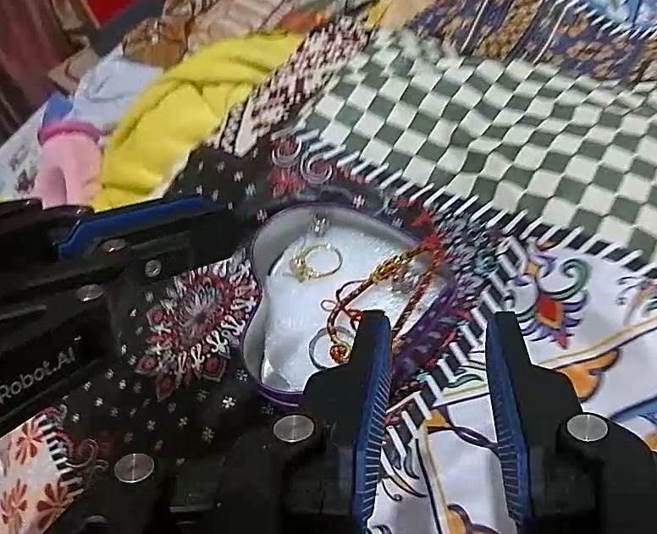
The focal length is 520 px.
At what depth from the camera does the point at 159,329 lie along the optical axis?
315 mm

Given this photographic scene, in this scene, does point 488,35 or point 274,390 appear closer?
point 274,390

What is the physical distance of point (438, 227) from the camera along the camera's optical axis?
27.3 cm

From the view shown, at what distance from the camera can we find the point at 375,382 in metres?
0.10

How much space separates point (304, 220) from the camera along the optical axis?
0.886 ft

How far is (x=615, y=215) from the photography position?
0.719 ft

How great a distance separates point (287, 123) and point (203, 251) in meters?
0.20

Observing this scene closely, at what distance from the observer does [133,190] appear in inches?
18.00

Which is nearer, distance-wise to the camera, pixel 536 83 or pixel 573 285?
pixel 573 285

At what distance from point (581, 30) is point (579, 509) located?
1.530 feet

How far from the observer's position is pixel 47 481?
10.58 inches

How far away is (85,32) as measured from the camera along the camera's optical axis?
105.5 centimetres

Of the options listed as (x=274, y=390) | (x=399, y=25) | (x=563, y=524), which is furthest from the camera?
(x=399, y=25)

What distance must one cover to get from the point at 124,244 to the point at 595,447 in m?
0.12

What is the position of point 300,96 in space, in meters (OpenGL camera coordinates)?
(-0.023, 0.122, -0.366)

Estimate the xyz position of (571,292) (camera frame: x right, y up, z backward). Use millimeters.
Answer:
(108, -13, -216)

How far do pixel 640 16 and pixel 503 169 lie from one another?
314mm

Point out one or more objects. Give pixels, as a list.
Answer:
- gold ring [317,264]
